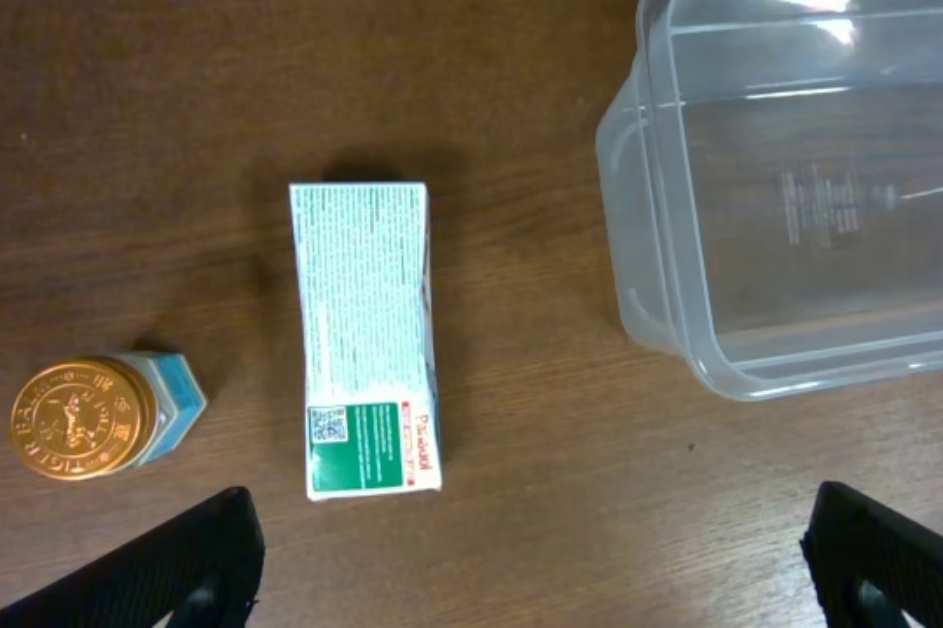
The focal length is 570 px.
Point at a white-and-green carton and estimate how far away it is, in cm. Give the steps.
Pixel: (360, 224)
Edge pixels: (358, 185), (373, 494)
Size in pixels = √((373 - 358)² + (494 - 185)²) = 309 px
True size ≈ 11.7 cm
Depth = focal length · true size / size in pixels = 570 · 11.7 / 309 = 21.6 cm
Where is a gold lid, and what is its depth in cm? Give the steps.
Pixel: (86, 407)
Edge pixels: (71, 361), (94, 474)
Size in pixels = √((94 - 71)² + (474 - 361)²) = 115 px
True size ≈ 3.7 cm
Depth = focal length · true size / size in pixels = 570 · 3.7 / 115 = 18.3 cm
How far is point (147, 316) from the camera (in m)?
0.229
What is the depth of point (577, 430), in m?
0.258
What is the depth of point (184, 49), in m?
0.234
